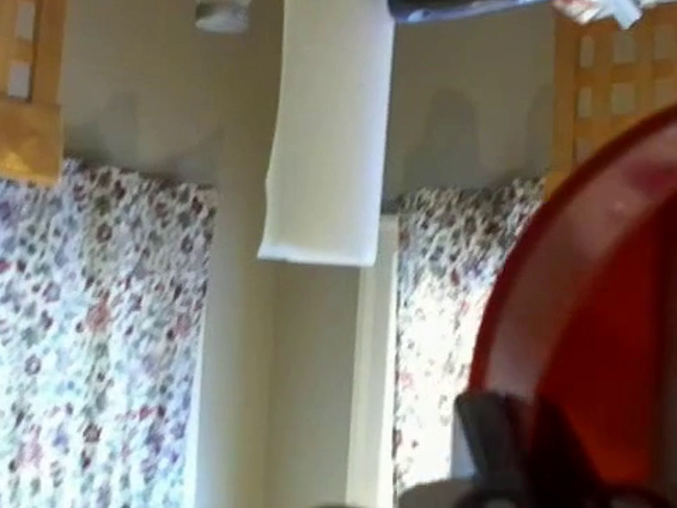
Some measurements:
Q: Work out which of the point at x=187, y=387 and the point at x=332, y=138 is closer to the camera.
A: Should be the point at x=332, y=138.
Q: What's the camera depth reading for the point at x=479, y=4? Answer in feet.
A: 2.3 ft.
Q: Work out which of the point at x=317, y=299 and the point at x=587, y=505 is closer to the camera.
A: The point at x=587, y=505 is nearer the lens.
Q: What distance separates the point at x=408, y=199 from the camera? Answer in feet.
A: 4.8 ft, roughly.
